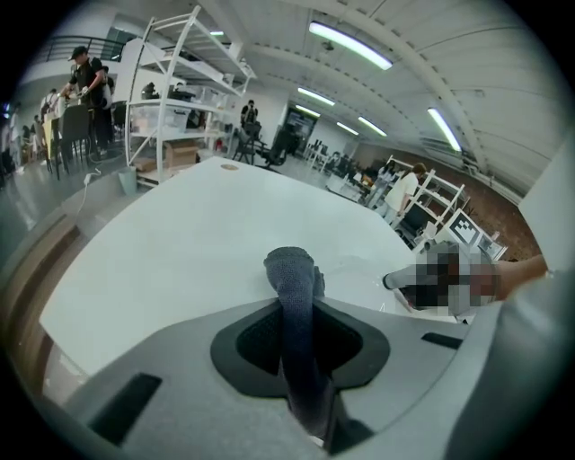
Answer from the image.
(1) Distance of the spot at (354, 210) from the lens, in cm? Digits only.
Solution: 52.8
(2) Can you tell how far the spot at (387, 305) is from the camera, in cm? Digits only.
Solution: 21.1
(3) Estimate how far the spot at (393, 128) lies from the spot at (377, 297) in the physical scene. Answer in cm. Digits only.
Solution: 609.6
(4) What's the depth of the spot at (418, 225) in this frame, in cm? Digits only.
Solution: 271.9
(5) depth of the spot at (242, 137)
Answer in cm. Digits only.
Solution: 260.0
(6) Can you tell how far the spot at (377, 297) is from the camera, in cm? Digits only.
Solution: 21.9
(7) Pick the nearer of the spot at (393, 128) and the spot at (336, 234).
Solution: spot at (336, 234)
(8) Work out how far the spot at (418, 225) is from the spot at (387, 305). Answer in cm. Digits only.
Solution: 392.0
